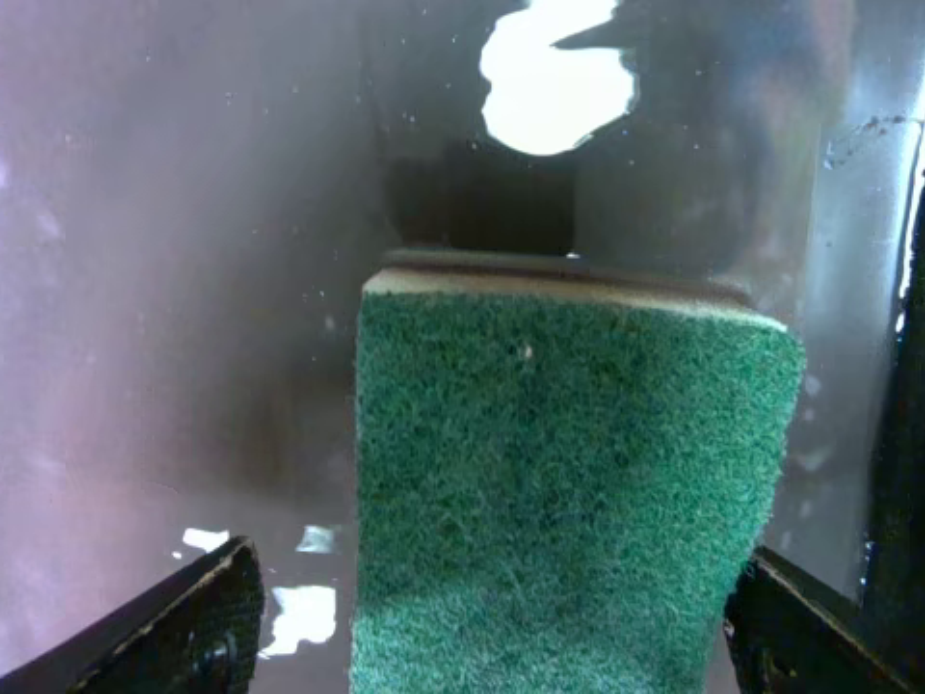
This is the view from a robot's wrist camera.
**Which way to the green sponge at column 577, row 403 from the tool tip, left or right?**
For the green sponge, it's right.

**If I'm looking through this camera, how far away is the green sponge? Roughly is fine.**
The camera is 7 centimetres from the green sponge.

